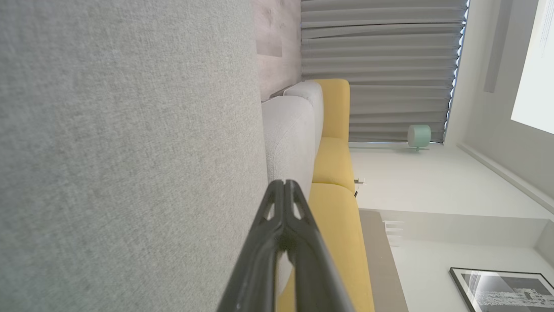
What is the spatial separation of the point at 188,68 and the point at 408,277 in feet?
6.44

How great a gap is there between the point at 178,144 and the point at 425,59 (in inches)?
150.06

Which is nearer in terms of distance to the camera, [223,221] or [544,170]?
[223,221]

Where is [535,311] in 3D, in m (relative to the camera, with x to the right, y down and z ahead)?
(1.549, 0.927, 1.308)

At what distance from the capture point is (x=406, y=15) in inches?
120.46

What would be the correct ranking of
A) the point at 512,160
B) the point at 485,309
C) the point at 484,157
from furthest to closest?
the point at 484,157 → the point at 512,160 → the point at 485,309

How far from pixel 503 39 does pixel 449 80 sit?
677 millimetres

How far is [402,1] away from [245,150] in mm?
3678

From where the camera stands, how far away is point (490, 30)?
292.3 centimetres

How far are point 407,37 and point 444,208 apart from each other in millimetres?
2307

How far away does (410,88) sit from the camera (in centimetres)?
331.9

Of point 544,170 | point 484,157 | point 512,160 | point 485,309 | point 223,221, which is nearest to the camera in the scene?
point 223,221

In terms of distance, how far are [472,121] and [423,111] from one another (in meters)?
0.62

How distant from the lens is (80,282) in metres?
0.10

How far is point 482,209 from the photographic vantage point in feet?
6.19

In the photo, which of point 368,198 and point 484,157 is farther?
point 484,157

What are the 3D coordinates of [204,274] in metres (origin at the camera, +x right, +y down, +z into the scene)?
(-0.060, 0.097, 0.199)

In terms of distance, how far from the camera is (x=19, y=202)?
0.278 ft

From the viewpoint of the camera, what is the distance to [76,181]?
0.10m

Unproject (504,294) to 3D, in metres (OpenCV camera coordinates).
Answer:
(1.451, 0.881, 1.434)

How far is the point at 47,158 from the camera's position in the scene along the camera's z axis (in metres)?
0.09

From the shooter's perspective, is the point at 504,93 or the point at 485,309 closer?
the point at 485,309

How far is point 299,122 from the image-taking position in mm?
1042
